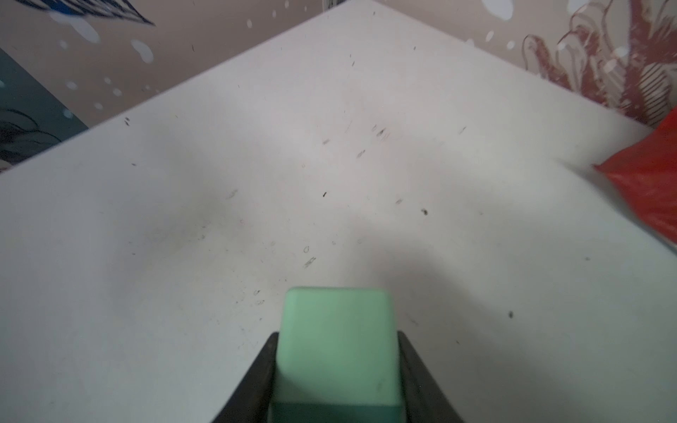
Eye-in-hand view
camera to point [584, 353] distance pls
Answer in cm. No need to be exact. 16 centimetres
Is point [413, 213] more remote from the camera than the plug near [335, 348]? Write 1 for yes and 0 for no. 1
Compute the norm of the vector from point [475, 108] to the plug near [335, 348]. Answer in cm. No need to be exact. 30 centimetres
What's the range from the camera to point [475, 108] in cm? No need to be exact. 28 centimetres
Work out how far point [130, 316] is from the camera's viewpoint. Answer in cm. No need to be exact. 18 centimetres
